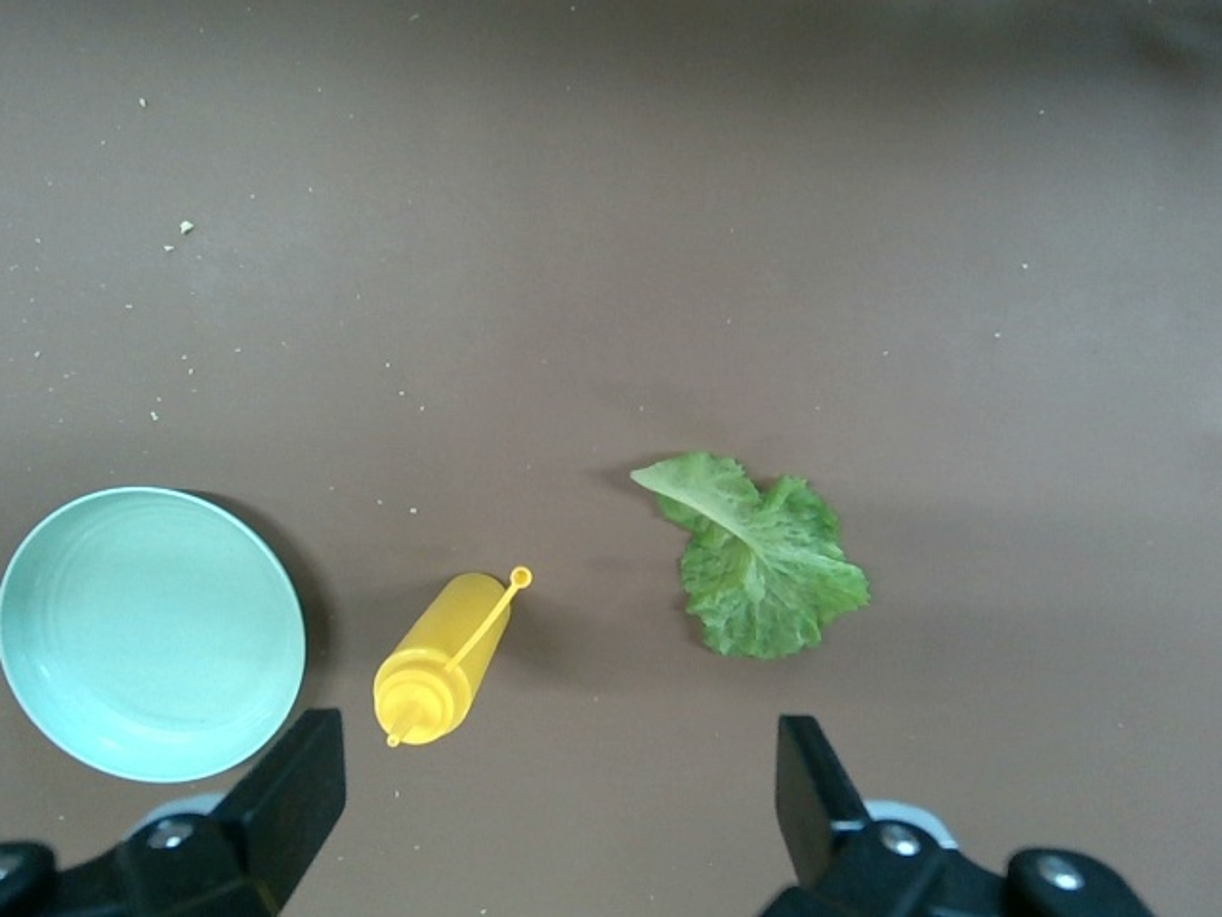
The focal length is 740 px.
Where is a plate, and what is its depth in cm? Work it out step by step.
Location: (155, 631)
Edges: (152, 488), (152, 780)
Apparent size = 780 − 488 = 292 px
Real size ≈ 19.7 cm
Depth = focal length × real size / apparent size = 740 × 19.7 / 292 = 49.9 cm
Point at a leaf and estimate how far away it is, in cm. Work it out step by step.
Location: (766, 574)
Edges: (719, 456), (800, 648)
Apparent size = √((800 − 719)² + (648 − 456)²) = 208 px
Real size ≈ 13.9 cm
Depth = focal length × real size / apparent size = 740 × 13.9 / 208 = 49.5 cm
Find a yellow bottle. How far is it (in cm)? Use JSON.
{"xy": [426, 682], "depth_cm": 34.5}
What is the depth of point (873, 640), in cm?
49.8
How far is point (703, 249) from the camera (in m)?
0.47
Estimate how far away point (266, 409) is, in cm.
47.8
